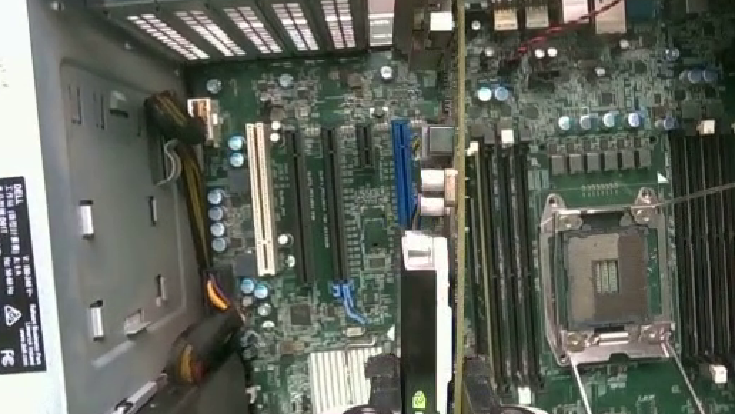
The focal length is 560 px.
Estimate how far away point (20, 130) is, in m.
0.182
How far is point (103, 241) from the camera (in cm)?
22.0
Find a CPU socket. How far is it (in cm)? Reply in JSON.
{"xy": [605, 274], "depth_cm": 33.4}
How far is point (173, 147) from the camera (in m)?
0.285
